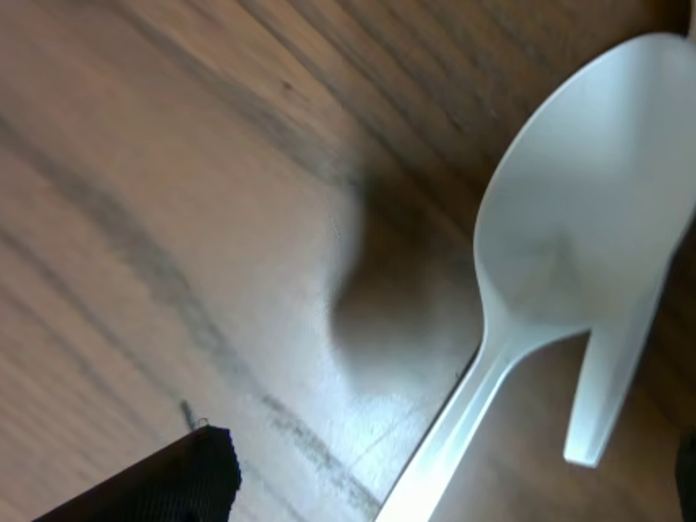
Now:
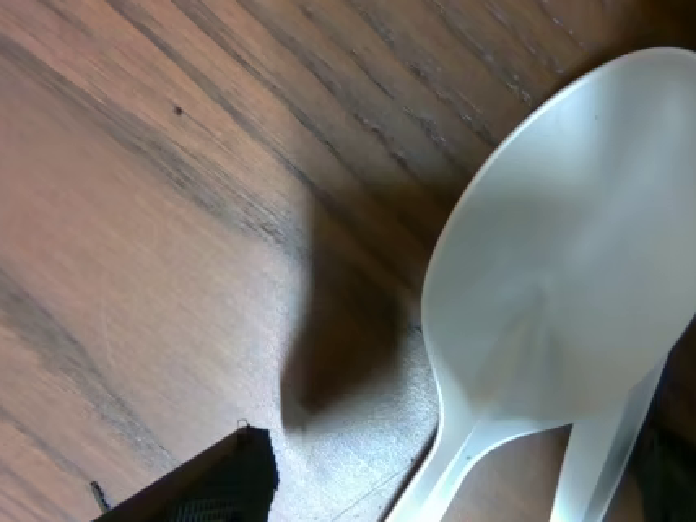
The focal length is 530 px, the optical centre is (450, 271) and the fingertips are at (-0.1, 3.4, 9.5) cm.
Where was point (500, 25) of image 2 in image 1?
[537, 26]
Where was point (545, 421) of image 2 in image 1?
[570, 327]
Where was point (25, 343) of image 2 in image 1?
[139, 279]
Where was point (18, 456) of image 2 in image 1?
[121, 379]
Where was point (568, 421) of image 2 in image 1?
[587, 326]
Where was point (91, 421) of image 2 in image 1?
[187, 347]
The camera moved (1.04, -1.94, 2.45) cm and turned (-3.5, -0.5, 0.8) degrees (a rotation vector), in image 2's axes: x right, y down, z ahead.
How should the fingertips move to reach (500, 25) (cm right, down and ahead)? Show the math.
In image 1: (537, 26)
Lens distortion: small
With the camera's turn undone = (537, 26) rotated by (3.5, 0.5, -0.8) degrees = (541, -16)
Parallax in x = 541 − 500 = 41 px
Pixels from centre = 541 − 450 = 91 px
Depth = (focal length × move right − pixels from centre × move ahead) ÷ parallax = (530 × 1.04 − 91 × 2.45) ÷ 41 = (551.2 − 222.95) ÷ 41 = 328.25 ÷ 41 = 8.0 cm
Right of the camera = (x − centre x) × depth ÷ focal length = (500 − 450) × 8.0 ÷ 530 = 0.8 cm
Down from the camera = (y − centre y) × depth ÷ focal length = (25 − 271) × 8.0 ÷ 530 = -3.7 cm
Offset = (right, down, depth) − fingertips = (0.8, -3.7, 8.0) − (-0.1, 3.4, 9.5) = (0.9, -7.1, -1.5) cm
Between the fingers? no
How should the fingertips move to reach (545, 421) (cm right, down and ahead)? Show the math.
In image 1: (570, 327)
Lens distortion: small
With the camera's turn undone = (570, 327) rotated by (3.5, 0.5, -0.8) degrees = (575, 293)
Parallax in y = 293 − 421 = -128 px
Pixels from centre = 293 − 271 = 22 px
Depth = (focal length × move down − pixels from centre × move ahead) ÷ parallax = (530 × (-1.94) − 22 × 2.45) ÷ (-128) = (-1028.2 − 53.9) ÷ (-128) = -1082.1 ÷ (-128) = 8.5 cm
Right of the camera = (x − centre x) × depth ÷ focal length = (545 − 450) × 8.5 ÷ 530 = 1.5 cm
Down from the camera = (y − centre y) × depth ÷ focal length = (421 − 271) × 8.5 ÷ 530 = 2.4 cm
Offset = (right, down, depth) − fingertips = (1.5, 2.4, 8.5) − (-0.1, 3.4, 9.5) = (1.6, -1.0, -1.0) cm
Between the fingers? maybe
